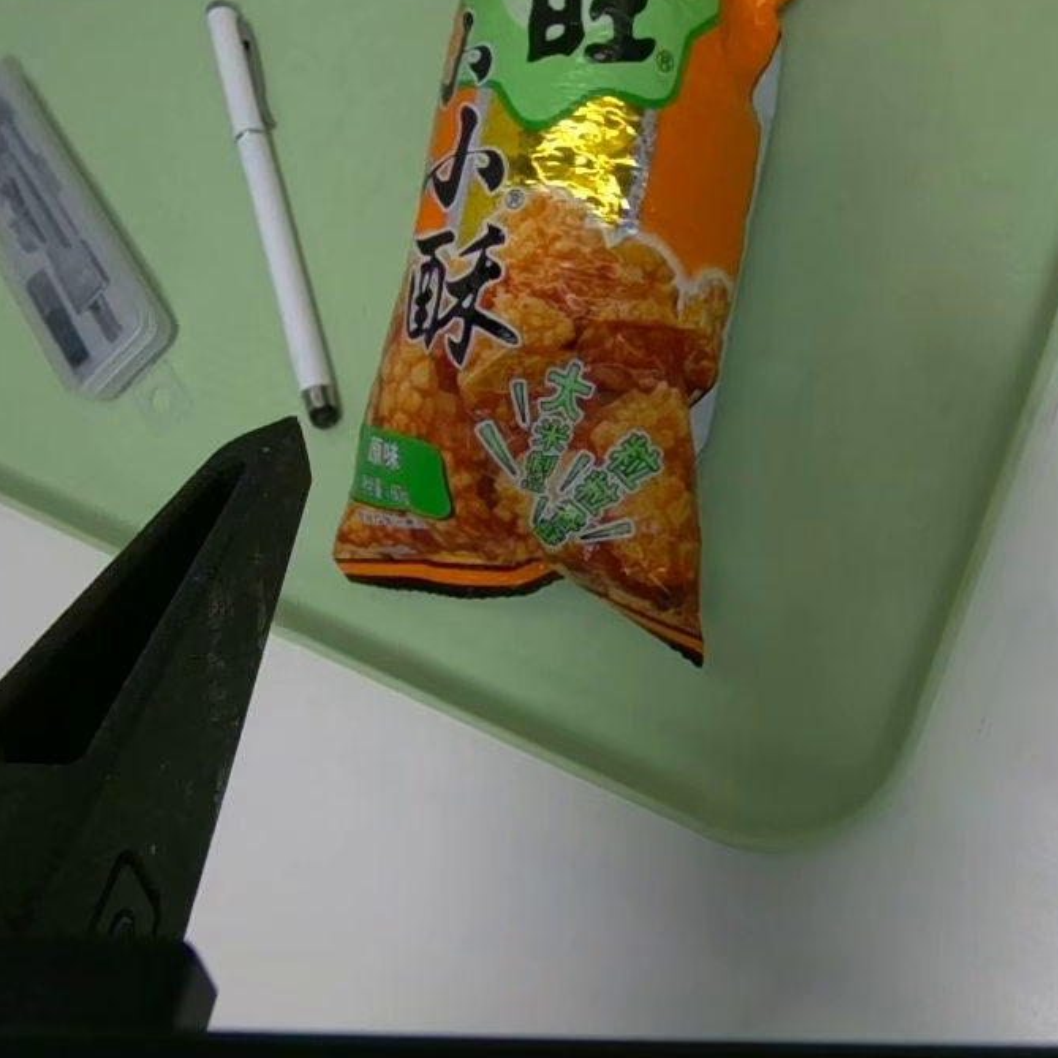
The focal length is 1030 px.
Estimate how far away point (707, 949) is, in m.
0.24
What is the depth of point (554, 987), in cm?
24.8
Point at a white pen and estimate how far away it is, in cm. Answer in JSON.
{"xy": [225, 24], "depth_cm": 30.4}
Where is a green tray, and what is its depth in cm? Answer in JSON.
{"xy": [976, 27], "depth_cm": 23.9}
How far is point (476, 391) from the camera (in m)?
0.21
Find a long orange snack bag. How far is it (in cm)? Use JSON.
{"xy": [541, 404], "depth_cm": 21.7}
